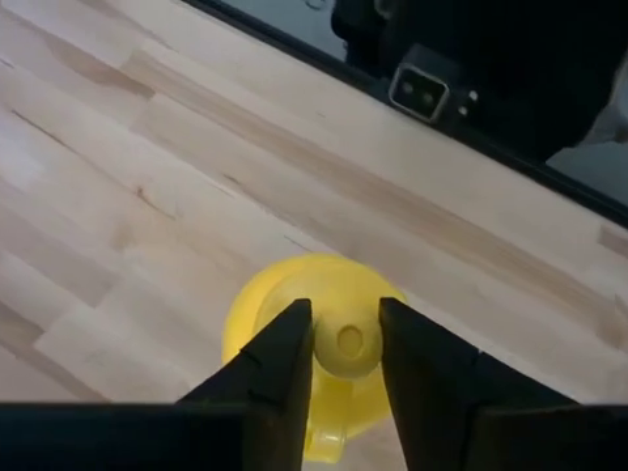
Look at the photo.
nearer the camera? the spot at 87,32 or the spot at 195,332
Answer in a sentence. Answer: The spot at 87,32 and the spot at 195,332 differ in depth, and the closer of them is the spot at 195,332.
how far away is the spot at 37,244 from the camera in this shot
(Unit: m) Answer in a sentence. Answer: The distance between the lens and the spot at 37,244 is 0.322 m.
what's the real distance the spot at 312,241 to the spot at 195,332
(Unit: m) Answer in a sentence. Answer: The spot at 195,332 lies at a distance from the spot at 312,241 of about 0.110 m.
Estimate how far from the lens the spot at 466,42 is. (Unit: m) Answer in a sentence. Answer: Seen from the camera, the spot at 466,42 lies at a depth of 0.596 m.
